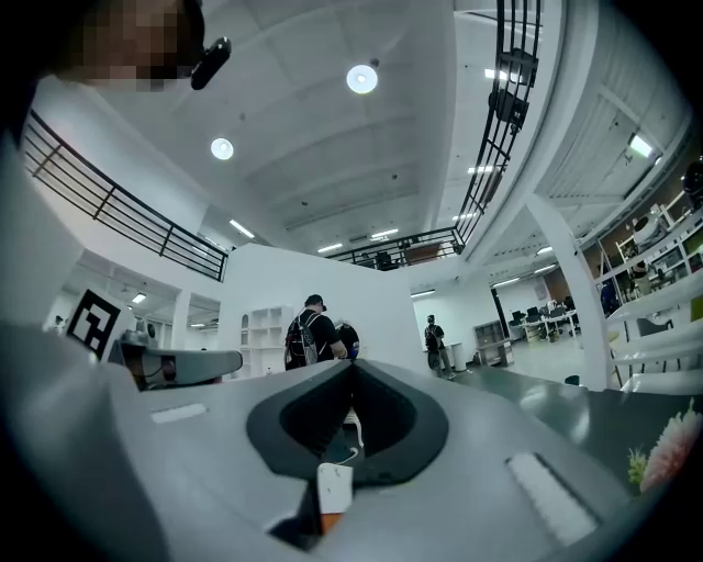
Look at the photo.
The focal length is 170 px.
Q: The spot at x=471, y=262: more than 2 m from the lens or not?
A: Yes
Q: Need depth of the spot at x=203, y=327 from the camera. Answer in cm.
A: Roughly 614.0 cm.
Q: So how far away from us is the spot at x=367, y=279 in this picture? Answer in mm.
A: Somewhere near 2445 mm.
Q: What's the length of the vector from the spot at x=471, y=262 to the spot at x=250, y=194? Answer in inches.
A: 267.1 in
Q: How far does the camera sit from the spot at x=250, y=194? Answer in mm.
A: I'd estimate 4749 mm.
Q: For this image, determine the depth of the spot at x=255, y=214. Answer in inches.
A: Depth: 199.5 in.
